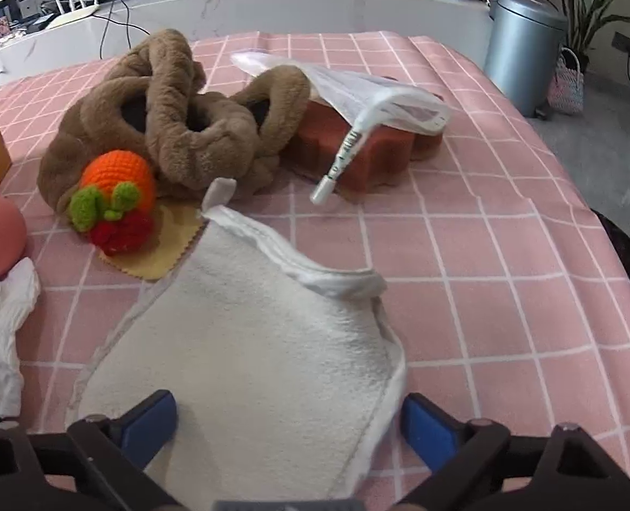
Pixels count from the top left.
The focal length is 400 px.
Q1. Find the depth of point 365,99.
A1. Roughly 21.2 cm from the viewpoint.

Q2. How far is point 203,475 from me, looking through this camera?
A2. About 13.2 cm from the camera.

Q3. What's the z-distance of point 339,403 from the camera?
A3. That's 14.9 cm.

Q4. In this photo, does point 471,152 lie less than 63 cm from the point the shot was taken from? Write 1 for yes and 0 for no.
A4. 1

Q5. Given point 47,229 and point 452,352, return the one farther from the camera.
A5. Farther: point 47,229

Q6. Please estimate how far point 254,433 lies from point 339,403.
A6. Roughly 3.5 cm in a straight line.

